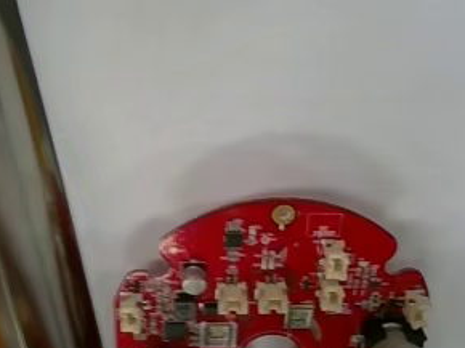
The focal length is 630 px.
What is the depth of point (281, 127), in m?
0.176
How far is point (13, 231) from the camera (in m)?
0.161
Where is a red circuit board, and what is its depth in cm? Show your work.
Position in the image: (236, 258)
Endpoints: (115, 329), (400, 313)
Apparent span = sqrt((400 - 115)^2 + (329 - 313)^2) = 285 px
True span ≈ 8.3 cm
Distance from the camera = focal length * true span / apparent span = 630 * 8.3 / 285 = 18.3 cm
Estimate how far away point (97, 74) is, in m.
0.167
